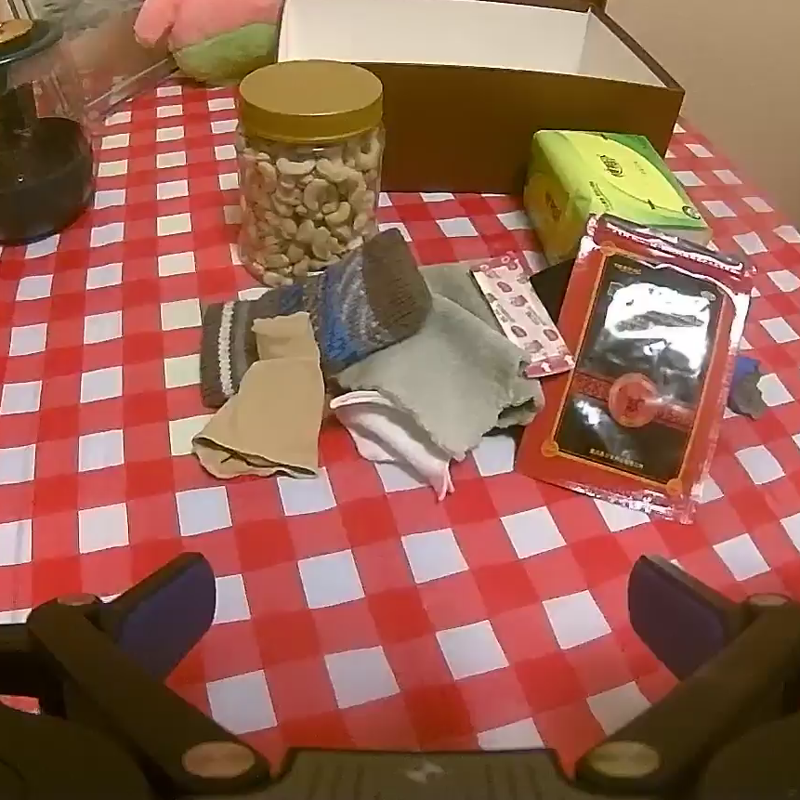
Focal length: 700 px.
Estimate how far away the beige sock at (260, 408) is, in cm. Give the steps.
Physical size ≈ 8.7 cm
Endpoints: (258, 319), (262, 476)
Apparent size = sqrt((262 - 258)^2 + (476 - 319)^2) = 157 px
Depth = focal length * physical size / apparent size = 700 * 8.7 / 157 = 38.8 cm
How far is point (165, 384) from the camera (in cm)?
41.0
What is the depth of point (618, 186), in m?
0.459
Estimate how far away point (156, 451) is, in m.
0.374
